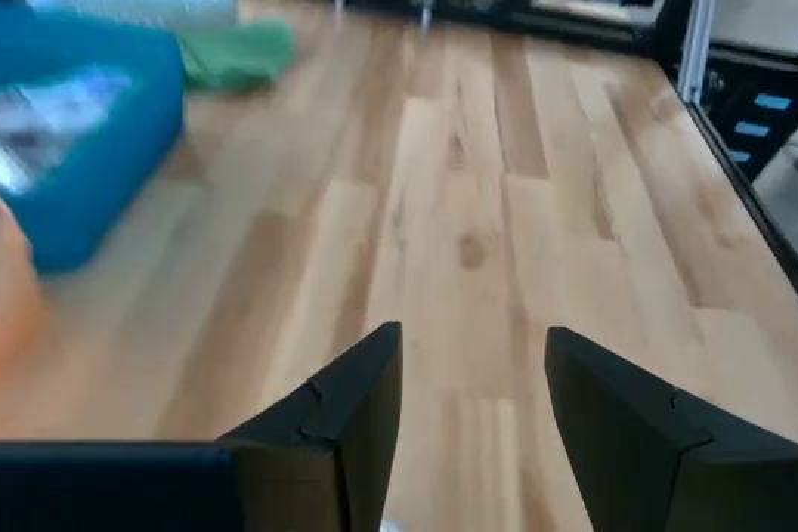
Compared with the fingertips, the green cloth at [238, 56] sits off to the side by 19.0cm to the left.
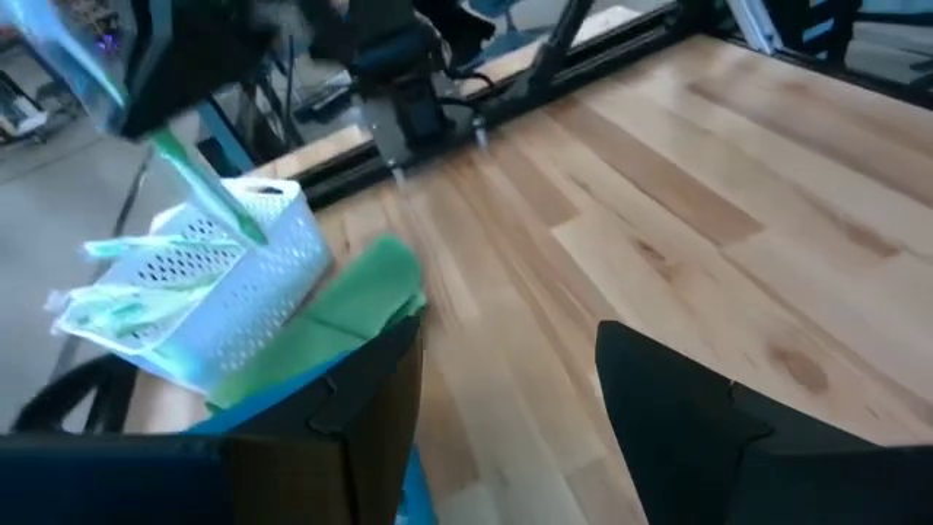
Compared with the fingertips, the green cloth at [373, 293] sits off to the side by 9.4cm to the left.
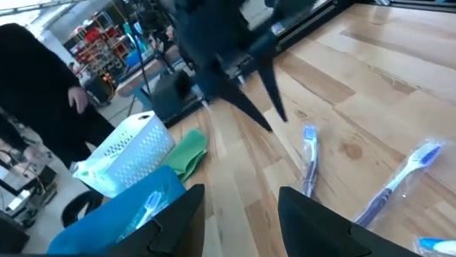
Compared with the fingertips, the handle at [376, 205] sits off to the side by 14.0cm to the right.
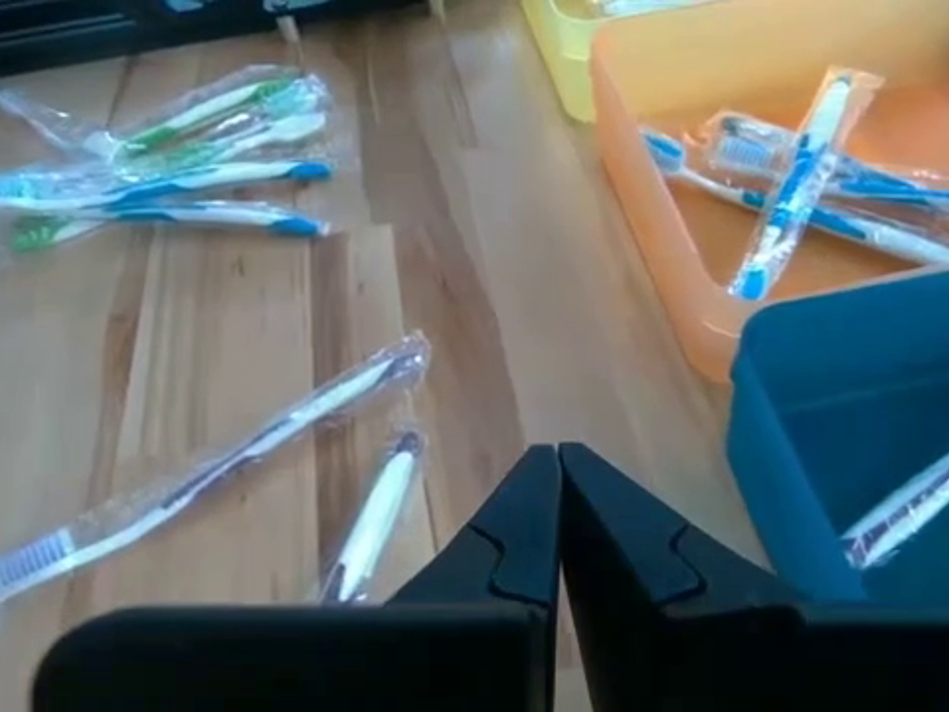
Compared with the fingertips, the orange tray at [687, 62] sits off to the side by 8.6cm to the right.
